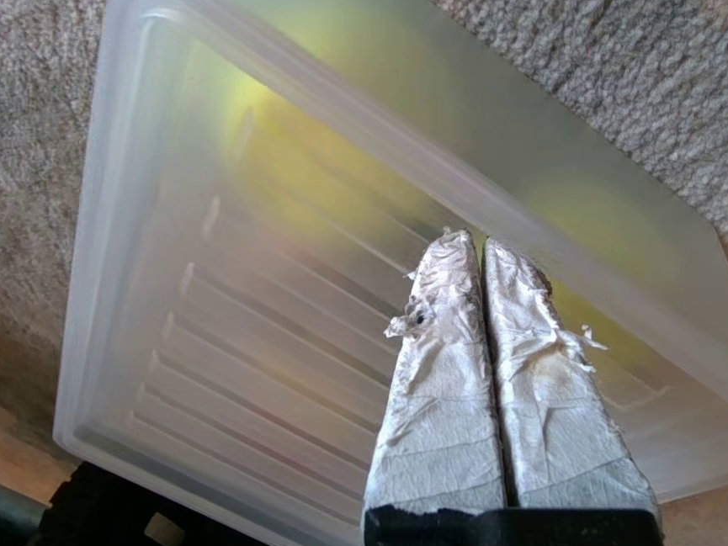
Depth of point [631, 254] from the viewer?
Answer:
13.9 centimeters.
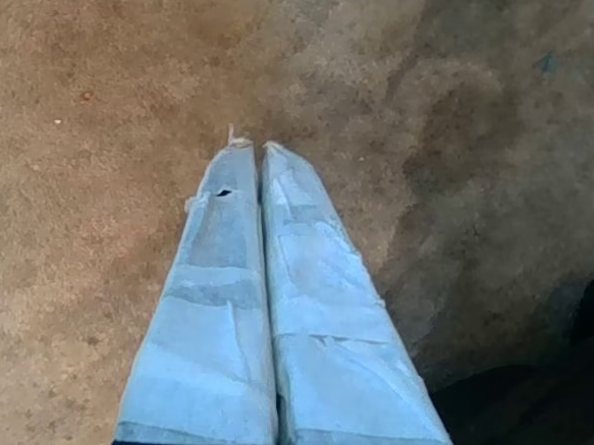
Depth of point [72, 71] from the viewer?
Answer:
51.1 centimeters.
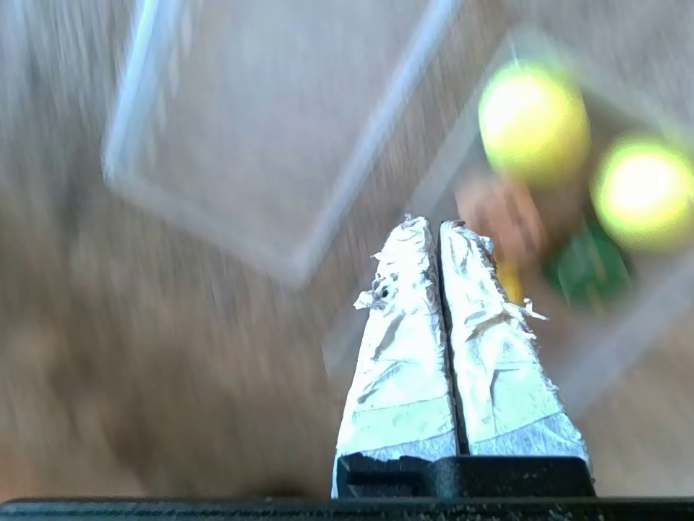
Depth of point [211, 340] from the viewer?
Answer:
49.1 centimeters.
